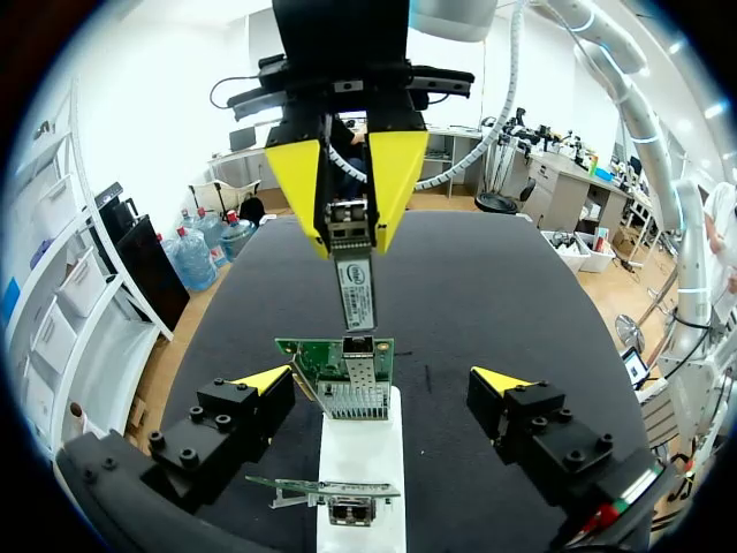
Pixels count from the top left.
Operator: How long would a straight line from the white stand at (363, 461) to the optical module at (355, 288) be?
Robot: 17.7 cm.
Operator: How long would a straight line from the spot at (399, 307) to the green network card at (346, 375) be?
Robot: 20.1 cm.
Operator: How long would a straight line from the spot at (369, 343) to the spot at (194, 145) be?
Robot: 275.9 cm.
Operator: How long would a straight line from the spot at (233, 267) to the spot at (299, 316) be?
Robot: 21.0 cm.
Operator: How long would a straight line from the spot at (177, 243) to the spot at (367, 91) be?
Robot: 179.9 cm.
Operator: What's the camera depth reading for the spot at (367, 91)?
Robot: 10.5 cm.
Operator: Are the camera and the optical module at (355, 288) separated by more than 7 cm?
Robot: Yes.
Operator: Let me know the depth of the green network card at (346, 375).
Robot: 14.5 cm.
